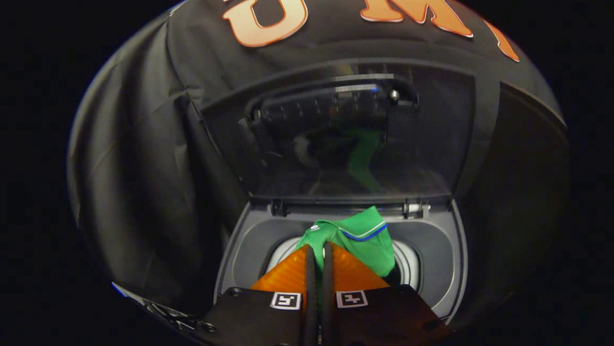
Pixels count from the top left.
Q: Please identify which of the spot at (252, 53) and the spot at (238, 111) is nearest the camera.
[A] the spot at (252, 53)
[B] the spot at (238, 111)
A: [B]
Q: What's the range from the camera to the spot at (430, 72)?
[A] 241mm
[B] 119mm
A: [B]
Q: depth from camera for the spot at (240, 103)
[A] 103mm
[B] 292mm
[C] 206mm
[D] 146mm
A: [C]
